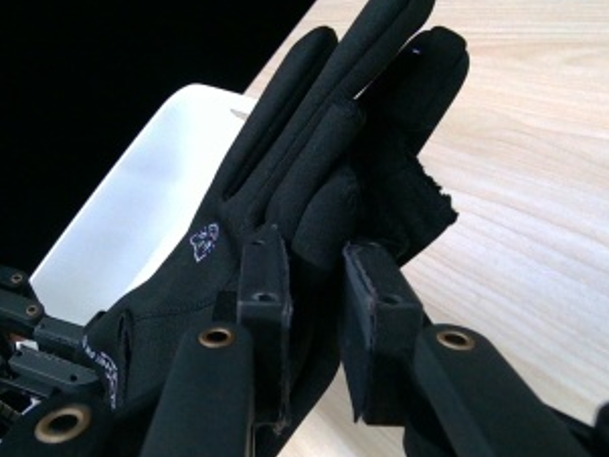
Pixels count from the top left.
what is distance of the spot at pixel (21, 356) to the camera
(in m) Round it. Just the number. 0.18
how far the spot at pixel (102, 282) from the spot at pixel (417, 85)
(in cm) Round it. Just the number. 41
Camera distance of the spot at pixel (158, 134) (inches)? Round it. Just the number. 16
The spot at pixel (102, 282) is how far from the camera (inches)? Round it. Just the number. 17
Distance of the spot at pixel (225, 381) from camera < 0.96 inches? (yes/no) No
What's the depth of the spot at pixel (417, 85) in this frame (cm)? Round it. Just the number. 10
